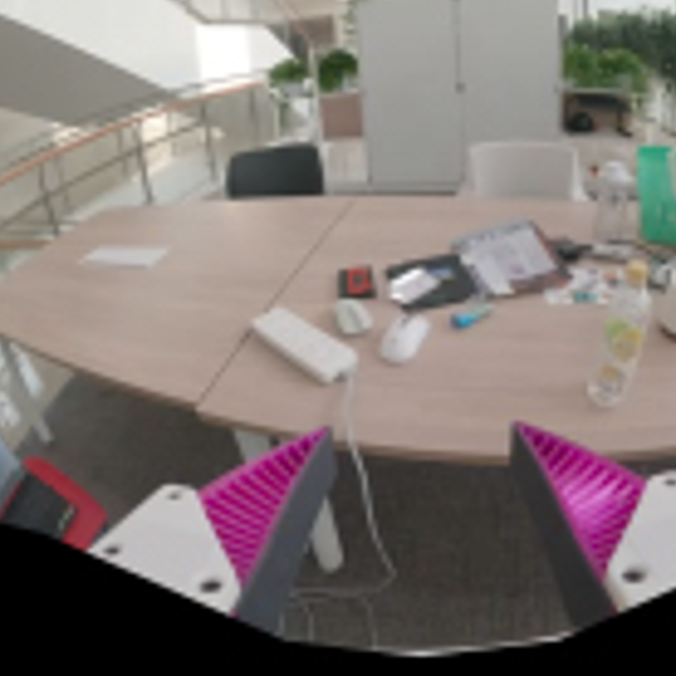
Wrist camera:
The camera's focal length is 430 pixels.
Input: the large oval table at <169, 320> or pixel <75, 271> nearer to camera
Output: the large oval table at <169, 320>
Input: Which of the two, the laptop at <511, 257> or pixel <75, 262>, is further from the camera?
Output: pixel <75, 262>
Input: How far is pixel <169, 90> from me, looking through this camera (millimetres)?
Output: 3375 mm
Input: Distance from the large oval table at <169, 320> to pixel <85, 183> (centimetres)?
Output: 307 cm
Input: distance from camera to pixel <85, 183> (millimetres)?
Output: 3071 mm
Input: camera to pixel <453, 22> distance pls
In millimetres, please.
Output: 2451 mm
